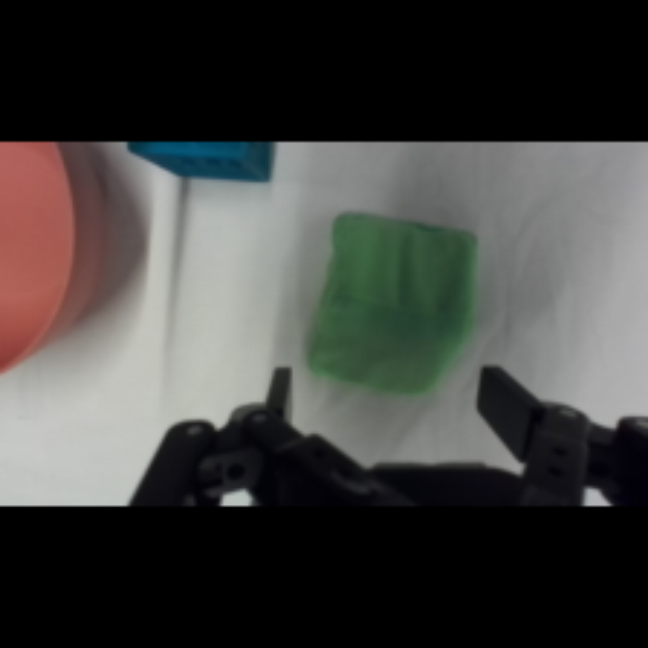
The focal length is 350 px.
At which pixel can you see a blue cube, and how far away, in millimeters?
(203,160), 167 millimeters

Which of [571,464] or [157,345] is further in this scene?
[157,345]

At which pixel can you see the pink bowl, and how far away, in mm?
[36,247], 220 mm

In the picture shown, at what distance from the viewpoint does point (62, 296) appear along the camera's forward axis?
0.161 m

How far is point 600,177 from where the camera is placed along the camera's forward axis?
19.7cm

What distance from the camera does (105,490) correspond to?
0.821 feet

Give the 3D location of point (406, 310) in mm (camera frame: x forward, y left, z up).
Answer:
(170, -39, 8)

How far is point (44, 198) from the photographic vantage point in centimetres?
21.4

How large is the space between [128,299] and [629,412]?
32.4cm

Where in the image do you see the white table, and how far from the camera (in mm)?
[580,247], 204 mm

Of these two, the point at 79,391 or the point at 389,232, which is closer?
the point at 389,232

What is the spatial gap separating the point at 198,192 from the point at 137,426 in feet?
0.529

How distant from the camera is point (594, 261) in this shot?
20.5cm

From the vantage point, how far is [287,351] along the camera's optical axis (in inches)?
8.84

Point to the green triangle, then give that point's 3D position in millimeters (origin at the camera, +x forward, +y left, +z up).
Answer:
(394,305), at (170, -34, 11)

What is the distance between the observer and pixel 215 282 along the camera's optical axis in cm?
21.9

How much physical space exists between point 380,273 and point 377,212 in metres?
0.052

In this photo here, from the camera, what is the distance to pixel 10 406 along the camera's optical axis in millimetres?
242

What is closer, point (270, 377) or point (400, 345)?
point (400, 345)

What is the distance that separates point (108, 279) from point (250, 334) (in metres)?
0.096

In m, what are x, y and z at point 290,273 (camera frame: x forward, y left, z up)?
(0.216, 0.021, 0.034)
